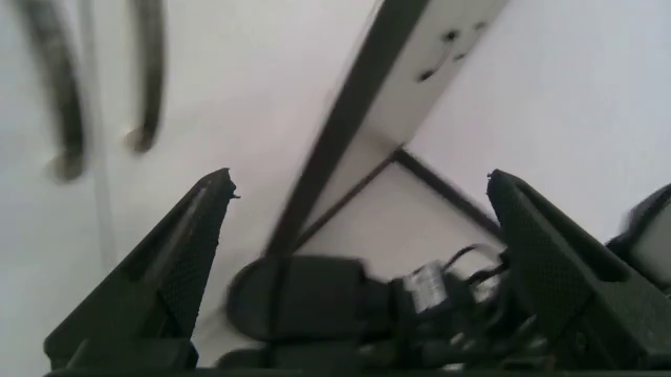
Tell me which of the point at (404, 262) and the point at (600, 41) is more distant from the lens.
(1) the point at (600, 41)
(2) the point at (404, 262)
2
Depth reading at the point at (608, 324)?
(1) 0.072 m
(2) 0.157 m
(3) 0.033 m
1
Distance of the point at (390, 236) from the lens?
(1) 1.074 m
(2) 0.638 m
1
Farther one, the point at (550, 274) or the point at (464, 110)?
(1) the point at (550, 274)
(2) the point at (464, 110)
2
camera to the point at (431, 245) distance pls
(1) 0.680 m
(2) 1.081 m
2
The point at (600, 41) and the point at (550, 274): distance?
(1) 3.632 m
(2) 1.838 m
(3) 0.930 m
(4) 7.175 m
3
